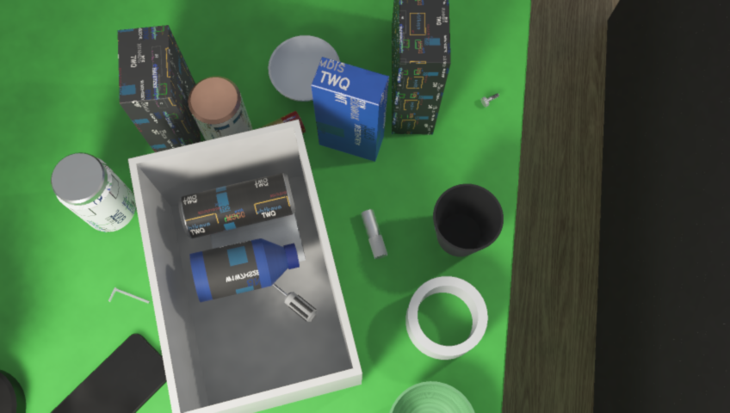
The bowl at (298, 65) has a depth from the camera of 42.1 inches.
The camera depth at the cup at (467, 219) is 39.5 inches.
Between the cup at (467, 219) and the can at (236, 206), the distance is 12.5 inches.
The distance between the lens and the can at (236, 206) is 34.5 inches.
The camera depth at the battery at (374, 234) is 38.6 inches.
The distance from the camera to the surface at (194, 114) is 36.2 inches.
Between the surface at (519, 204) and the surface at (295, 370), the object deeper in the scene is the surface at (519, 204).
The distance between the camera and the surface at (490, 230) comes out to 37.7 inches.
